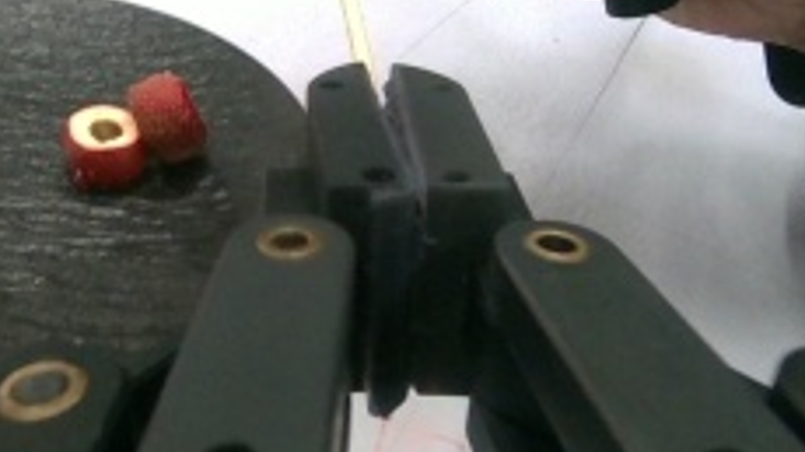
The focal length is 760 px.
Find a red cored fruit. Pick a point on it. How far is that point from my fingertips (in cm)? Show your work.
Where the fingertips would meet: at (362, 170), depth ≈ 10.8 cm
Red cored fruit: at (162, 106), depth ≈ 24.7 cm
Ahead = object depth - fingertip depth = 24.7 - 10.8 = 13.9 cm
Right of the fingertips ≈ -5.9 cm
Down from the fingertips ≈ -2.7 cm
Straight-line distance = sqrt(ahead^2 + right^2 + down^2) = sqrt(13.9^2 + (-5.9)^2 + (-2.7)^2) = 15.3 cm
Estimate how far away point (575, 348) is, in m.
0.066
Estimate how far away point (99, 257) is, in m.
0.226
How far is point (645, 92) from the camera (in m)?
0.397
